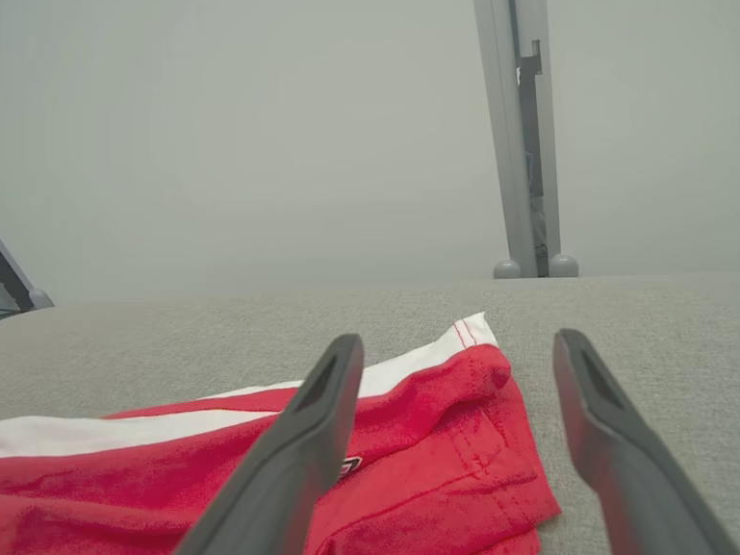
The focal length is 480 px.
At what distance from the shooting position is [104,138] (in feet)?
2.60

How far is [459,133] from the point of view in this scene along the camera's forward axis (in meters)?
0.58

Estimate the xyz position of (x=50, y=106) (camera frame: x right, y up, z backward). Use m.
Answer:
(-0.473, 0.255, -0.797)

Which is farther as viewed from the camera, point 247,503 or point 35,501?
point 35,501

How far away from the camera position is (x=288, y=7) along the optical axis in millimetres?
587

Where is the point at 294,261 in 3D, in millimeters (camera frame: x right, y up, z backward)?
(-116, 25, -778)

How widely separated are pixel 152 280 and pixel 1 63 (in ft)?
1.25

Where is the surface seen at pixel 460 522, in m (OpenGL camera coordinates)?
(0.031, -0.085, -0.156)

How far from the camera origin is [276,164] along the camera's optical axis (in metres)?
0.70

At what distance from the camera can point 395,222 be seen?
675 mm

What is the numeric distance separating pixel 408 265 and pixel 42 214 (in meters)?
0.68

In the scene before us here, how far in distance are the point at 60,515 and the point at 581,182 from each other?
0.56 metres

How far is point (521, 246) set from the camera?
62.9 cm

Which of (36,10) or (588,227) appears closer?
(588,227)

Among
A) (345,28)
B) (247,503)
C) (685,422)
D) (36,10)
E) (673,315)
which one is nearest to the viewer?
(247,503)

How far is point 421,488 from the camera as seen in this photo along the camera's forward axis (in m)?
0.17

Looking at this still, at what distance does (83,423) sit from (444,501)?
0.18 m

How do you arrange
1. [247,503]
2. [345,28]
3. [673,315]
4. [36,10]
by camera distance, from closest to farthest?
[247,503] → [673,315] → [345,28] → [36,10]

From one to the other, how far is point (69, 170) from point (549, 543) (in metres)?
0.93

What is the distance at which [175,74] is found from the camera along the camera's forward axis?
2.262ft

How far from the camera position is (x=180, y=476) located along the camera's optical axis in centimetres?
20.3

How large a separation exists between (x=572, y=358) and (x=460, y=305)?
235 mm

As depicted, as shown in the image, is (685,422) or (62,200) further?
(62,200)
